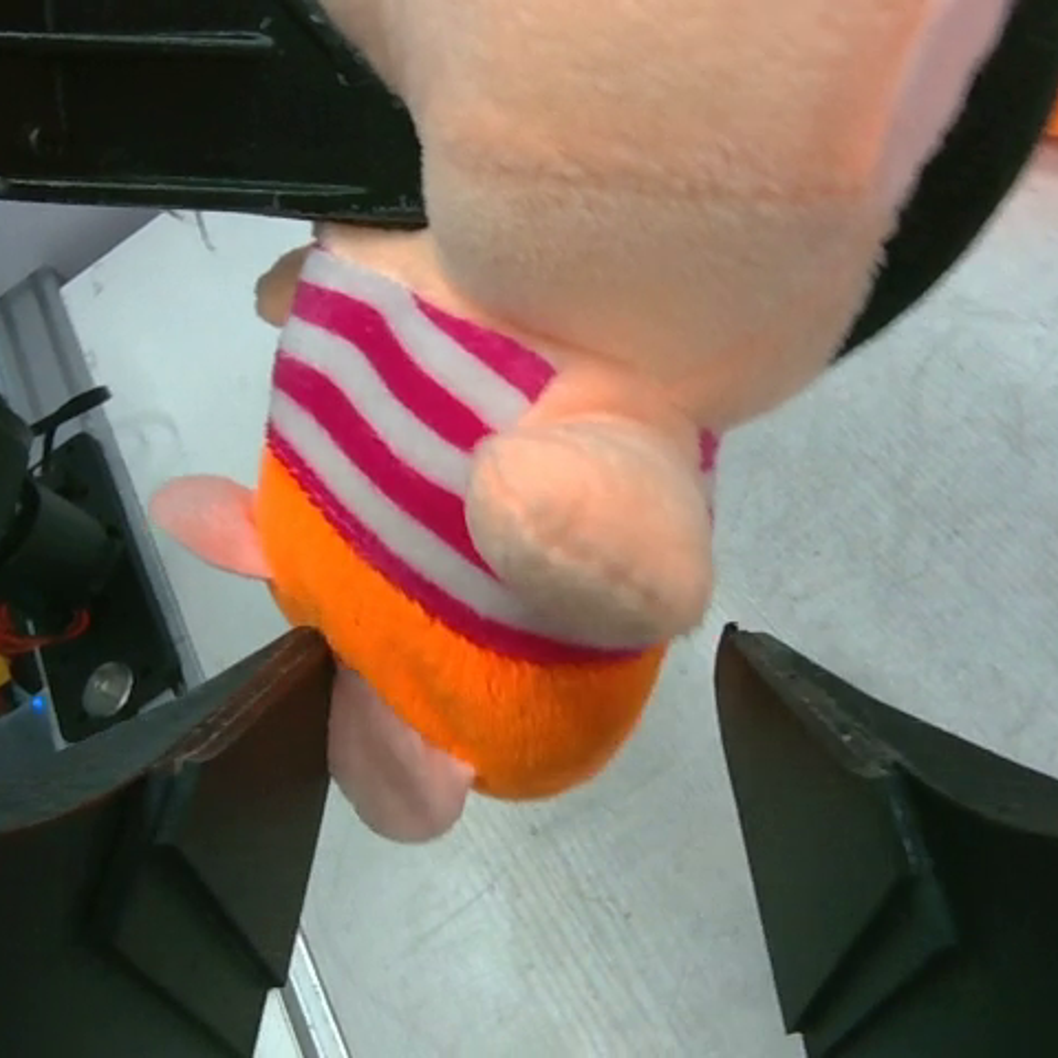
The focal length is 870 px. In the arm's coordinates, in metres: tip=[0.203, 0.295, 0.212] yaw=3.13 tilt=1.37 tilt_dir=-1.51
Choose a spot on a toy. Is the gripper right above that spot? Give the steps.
Toy: pixel (514, 384)
Spot straight below the gripper: (514, 635)
Offset right in the image ≈ 0.017 m
Offset up in the image ≈ 0.016 m
Image right, in the arm's axes = (cos(yaw), sin(yaw)) = (cos(3.13), sin(3.13)) = (-1.000, 0.012)
Image up, in the arm's axes = (-sin(yaw), cos(yaw)) = (-0.012, -1.000)
Move = offset right × image right + offset up × image up = 0.017 × (-1.000, 0.012) + 0.016 × (-0.012, -1.000) = (-0.017, -0.016) m
New position = tip + move = (0.203, 0.295) + (-0.017, -0.016) = (0.186, 0.279) m
Length of the move = √((-0.017)² + (-0.016)²) = 0.023 m
Lined up (within 0.02 m)? 0.023 ≥ 0.02, so no
